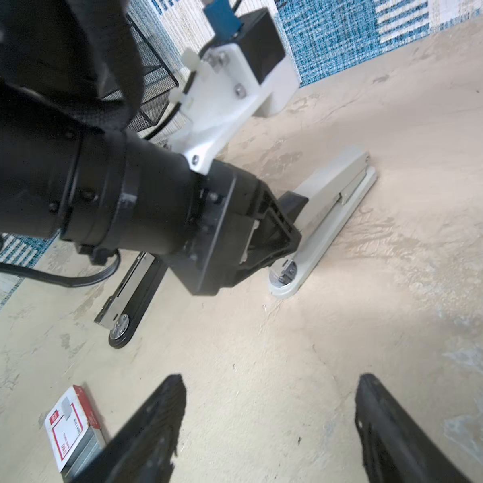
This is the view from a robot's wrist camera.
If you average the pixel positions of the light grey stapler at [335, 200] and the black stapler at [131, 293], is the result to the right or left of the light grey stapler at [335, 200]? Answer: left
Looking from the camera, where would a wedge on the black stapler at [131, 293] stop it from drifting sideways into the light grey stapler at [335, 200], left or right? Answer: right
